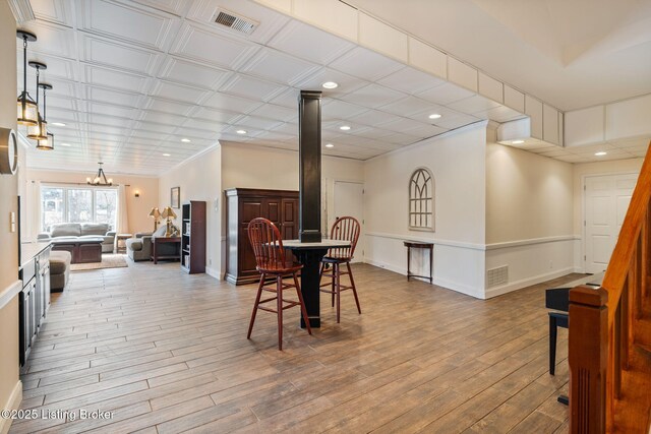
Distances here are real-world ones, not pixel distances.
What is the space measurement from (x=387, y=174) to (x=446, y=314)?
146 inches

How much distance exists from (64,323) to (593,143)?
761 cm

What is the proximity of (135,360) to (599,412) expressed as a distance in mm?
3141

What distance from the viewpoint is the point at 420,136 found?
5.67 m

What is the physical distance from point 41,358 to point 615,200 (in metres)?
8.92

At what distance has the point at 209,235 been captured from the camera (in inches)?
266

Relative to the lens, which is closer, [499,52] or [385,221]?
[499,52]

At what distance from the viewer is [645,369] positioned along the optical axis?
147 centimetres

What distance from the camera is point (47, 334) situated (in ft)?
10.9

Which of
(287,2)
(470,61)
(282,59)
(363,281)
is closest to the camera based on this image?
(287,2)

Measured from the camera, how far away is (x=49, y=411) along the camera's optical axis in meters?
2.06

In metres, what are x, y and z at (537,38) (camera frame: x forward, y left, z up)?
(3.31, -2.21, 1.86)

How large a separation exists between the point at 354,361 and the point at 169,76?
10.9ft

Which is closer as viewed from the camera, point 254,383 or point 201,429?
point 201,429

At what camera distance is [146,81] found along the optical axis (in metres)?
3.41

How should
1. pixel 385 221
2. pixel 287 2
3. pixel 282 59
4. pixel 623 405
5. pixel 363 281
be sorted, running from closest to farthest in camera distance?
pixel 623 405 → pixel 287 2 → pixel 282 59 → pixel 363 281 → pixel 385 221

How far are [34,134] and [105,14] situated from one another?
188 centimetres

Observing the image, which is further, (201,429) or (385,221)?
(385,221)

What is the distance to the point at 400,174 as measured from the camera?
662 centimetres

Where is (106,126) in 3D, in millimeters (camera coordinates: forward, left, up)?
(5168, 3557, 1469)

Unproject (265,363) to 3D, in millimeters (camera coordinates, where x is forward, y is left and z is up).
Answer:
(2707, 506, -1245)

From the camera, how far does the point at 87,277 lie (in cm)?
619

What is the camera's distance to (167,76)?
329 centimetres
